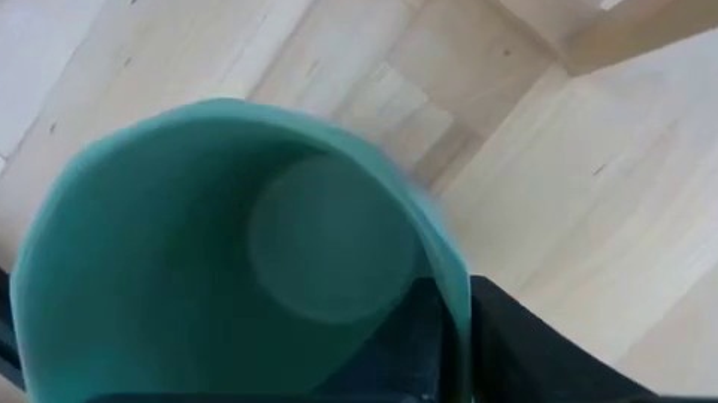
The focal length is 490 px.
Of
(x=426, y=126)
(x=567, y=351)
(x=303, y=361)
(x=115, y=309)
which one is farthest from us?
(x=426, y=126)

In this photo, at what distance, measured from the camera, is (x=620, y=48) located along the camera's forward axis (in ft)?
0.413

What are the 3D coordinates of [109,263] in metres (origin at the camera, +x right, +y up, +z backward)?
(-0.055, -0.014, -0.111)

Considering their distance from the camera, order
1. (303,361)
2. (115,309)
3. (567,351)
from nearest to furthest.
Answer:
1. (567,351)
2. (115,309)
3. (303,361)

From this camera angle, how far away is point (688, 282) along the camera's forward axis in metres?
0.163

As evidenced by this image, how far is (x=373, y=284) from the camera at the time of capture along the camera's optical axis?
15.8 centimetres

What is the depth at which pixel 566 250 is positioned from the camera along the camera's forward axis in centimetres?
16.9

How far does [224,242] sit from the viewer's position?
0.151 metres

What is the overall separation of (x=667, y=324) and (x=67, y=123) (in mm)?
235

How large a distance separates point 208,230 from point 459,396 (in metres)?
0.089

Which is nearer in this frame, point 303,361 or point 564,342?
point 564,342

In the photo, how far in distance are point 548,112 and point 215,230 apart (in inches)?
4.56

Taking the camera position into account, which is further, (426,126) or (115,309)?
(426,126)

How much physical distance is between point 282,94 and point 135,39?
0.057m

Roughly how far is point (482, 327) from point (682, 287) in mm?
127

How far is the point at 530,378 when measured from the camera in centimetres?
6.0

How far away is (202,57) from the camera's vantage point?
0.583 feet

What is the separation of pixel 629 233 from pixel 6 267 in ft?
0.782

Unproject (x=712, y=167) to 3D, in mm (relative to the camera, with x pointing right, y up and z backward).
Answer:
(123, 12, -156)

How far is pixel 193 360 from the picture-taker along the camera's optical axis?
12.8cm

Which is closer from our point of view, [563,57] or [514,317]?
[514,317]

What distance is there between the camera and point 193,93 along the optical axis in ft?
0.591

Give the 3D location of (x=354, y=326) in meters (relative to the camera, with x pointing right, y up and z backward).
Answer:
(-0.001, -0.041, -0.158)
